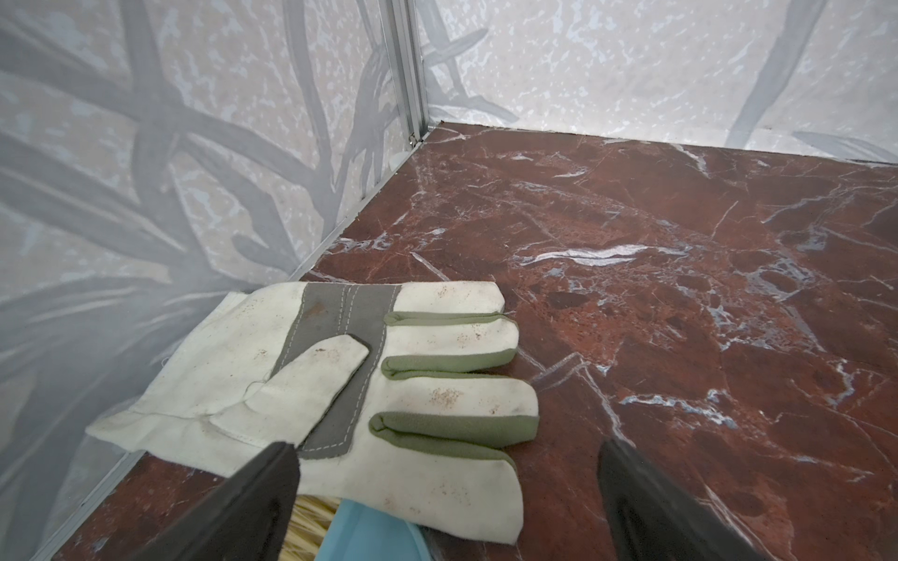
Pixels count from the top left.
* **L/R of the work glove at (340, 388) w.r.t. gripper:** left
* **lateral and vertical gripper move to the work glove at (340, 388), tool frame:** 63 mm to the left and 51 mm down
